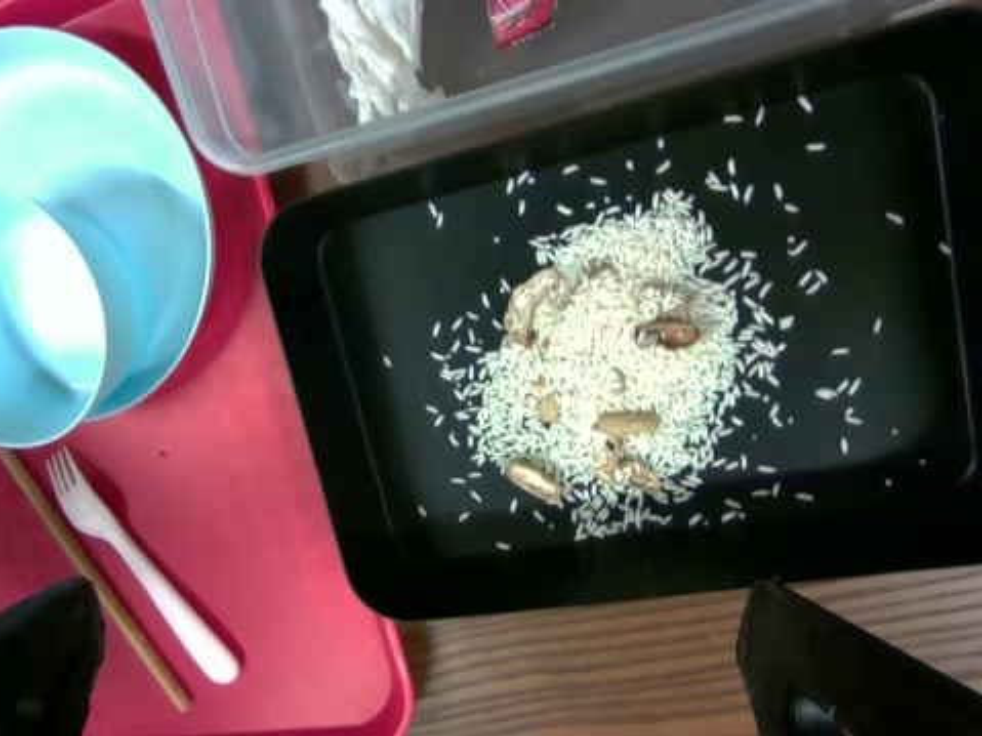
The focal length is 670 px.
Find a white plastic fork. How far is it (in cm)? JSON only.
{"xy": [87, 511], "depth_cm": 35.6}
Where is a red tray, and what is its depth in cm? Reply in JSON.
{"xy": [201, 462], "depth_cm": 34.4}
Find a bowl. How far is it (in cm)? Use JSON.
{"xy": [31, 119], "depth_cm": 31.9}
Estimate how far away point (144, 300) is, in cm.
32.1
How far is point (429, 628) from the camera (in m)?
0.34
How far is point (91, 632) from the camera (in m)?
0.09
